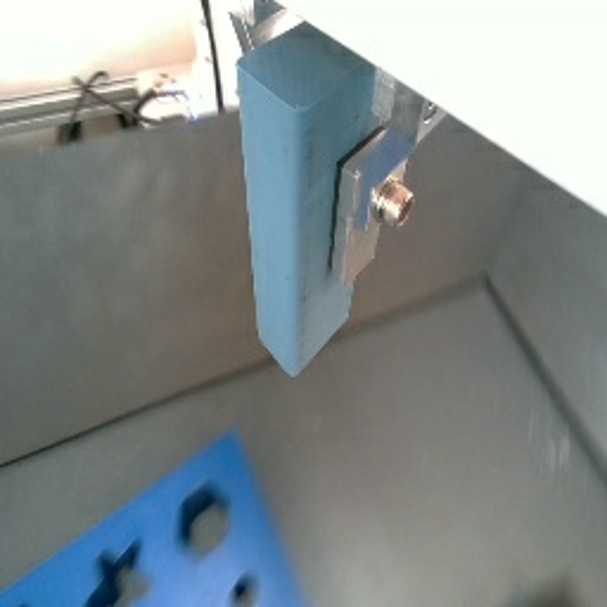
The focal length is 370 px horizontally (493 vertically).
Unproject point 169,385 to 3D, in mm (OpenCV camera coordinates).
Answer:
(-135, 63, 394)

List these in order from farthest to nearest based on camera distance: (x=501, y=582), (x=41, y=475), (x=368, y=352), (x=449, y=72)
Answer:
(x=368, y=352) → (x=41, y=475) → (x=501, y=582) → (x=449, y=72)

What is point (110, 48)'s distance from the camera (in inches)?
28.22

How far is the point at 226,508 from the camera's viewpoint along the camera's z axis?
12.97 inches

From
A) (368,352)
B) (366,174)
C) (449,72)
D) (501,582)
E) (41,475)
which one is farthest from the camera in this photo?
(368,352)

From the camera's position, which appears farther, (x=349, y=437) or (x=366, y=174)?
(x=349, y=437)

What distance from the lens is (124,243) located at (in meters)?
0.360

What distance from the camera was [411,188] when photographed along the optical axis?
0.439 m

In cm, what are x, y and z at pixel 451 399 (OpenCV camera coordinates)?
(17.6, 7.9, 41.9)

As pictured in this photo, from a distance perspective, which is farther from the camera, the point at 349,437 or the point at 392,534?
the point at 349,437

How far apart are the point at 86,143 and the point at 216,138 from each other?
0.119 meters

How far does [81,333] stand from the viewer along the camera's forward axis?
360mm

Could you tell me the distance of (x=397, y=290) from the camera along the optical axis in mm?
459

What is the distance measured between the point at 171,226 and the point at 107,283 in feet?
0.243

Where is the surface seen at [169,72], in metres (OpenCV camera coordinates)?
(-0.224, -0.309, 0.650)

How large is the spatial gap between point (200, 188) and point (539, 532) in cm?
41.9

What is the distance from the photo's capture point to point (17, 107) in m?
0.641

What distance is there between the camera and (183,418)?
1.288ft

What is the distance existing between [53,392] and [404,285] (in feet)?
1.292

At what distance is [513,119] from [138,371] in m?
0.382

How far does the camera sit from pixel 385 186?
0.121 m

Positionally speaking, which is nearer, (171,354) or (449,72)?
(449,72)

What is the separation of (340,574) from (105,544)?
19.9 centimetres
